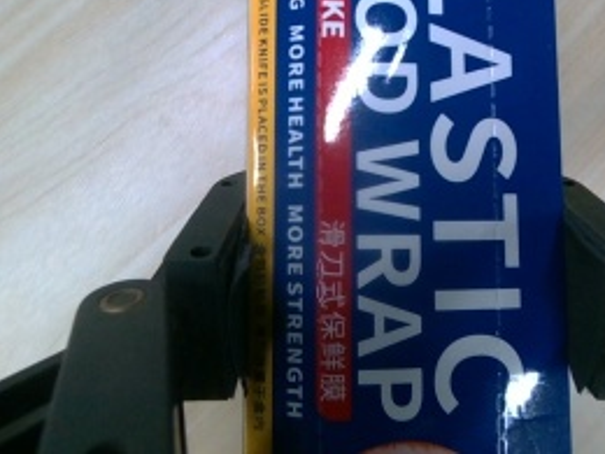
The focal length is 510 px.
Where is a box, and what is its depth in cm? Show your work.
Location: (406, 187)
Edge pixels: (250, 174), (559, 174)
Size in the image = 559 - 250 = 309 px
Physical size ≈ 5.3 cm
Depth = focal length × physical size / size in the image = 510 × 5.3 / 309 = 8.7 cm
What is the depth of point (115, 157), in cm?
13.6
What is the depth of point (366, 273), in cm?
8.3
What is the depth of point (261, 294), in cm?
8.5
